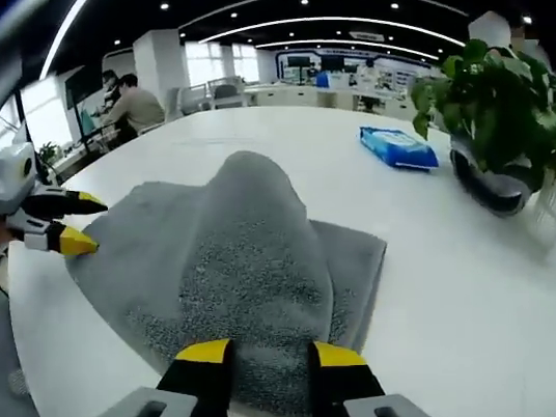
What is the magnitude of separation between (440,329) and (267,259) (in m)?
0.14

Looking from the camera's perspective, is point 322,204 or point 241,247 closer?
point 241,247

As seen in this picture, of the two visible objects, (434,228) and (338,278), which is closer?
(338,278)

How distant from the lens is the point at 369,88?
2.63 metres

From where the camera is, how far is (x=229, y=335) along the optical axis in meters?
0.10

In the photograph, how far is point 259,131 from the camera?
56.3cm

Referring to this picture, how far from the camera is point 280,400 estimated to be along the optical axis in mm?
77

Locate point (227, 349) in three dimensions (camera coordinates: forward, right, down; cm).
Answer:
(8.6, -2.3, 6.5)

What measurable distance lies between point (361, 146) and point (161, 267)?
42.3 cm

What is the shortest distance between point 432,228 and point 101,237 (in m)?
0.39

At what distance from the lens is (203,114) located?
3.501 ft

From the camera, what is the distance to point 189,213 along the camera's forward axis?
23.2 cm

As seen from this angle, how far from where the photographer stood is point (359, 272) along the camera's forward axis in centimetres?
14.0

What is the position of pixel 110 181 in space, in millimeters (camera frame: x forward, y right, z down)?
(407, -391, -82)

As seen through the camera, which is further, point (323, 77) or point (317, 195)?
point (323, 77)

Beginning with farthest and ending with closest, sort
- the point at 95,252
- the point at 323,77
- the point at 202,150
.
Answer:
the point at 323,77
the point at 202,150
the point at 95,252

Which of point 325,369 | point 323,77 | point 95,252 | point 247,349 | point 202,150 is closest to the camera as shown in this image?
point 325,369

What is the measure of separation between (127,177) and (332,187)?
0.42 meters

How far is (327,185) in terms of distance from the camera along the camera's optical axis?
0.936ft

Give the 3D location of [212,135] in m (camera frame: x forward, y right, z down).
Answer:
(0.588, -0.184, -0.215)

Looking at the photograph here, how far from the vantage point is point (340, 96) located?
3136mm

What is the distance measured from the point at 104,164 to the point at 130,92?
169.8 cm

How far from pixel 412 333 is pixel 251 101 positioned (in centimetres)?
303.9
